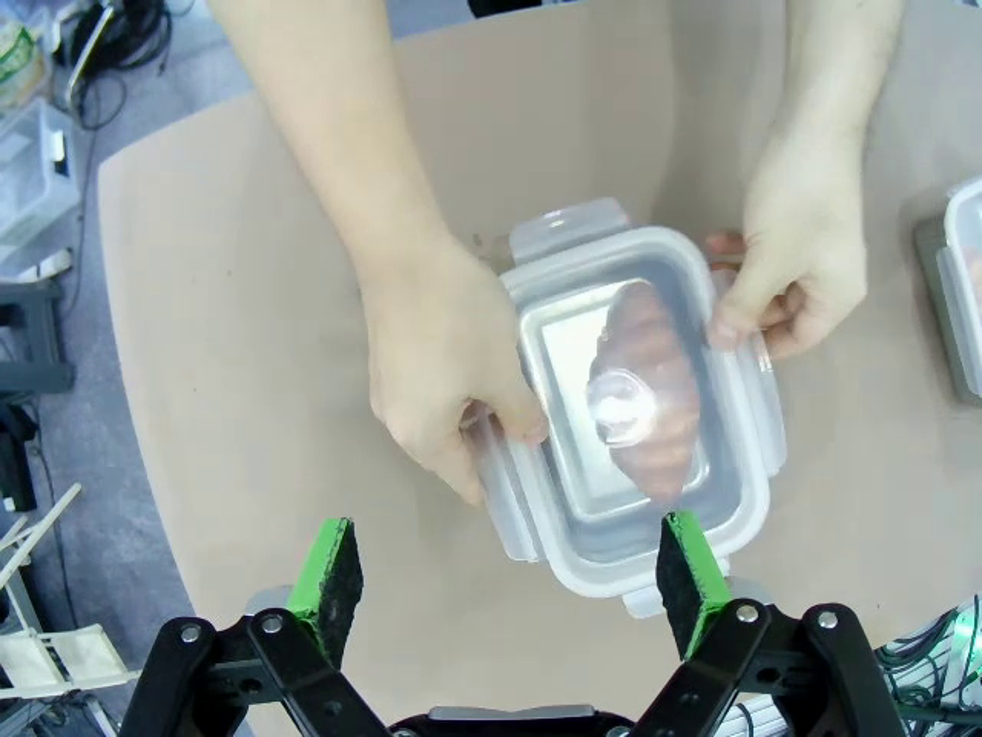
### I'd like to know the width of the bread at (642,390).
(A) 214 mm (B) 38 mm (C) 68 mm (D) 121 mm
(C) 68 mm

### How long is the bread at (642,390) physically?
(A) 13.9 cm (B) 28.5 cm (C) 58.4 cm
(A) 13.9 cm

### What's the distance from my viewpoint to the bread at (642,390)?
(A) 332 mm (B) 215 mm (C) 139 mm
(A) 332 mm

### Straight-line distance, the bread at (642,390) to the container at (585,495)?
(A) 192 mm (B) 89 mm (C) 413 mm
(B) 89 mm

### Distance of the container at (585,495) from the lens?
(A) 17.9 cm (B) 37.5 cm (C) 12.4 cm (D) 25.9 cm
(B) 37.5 cm

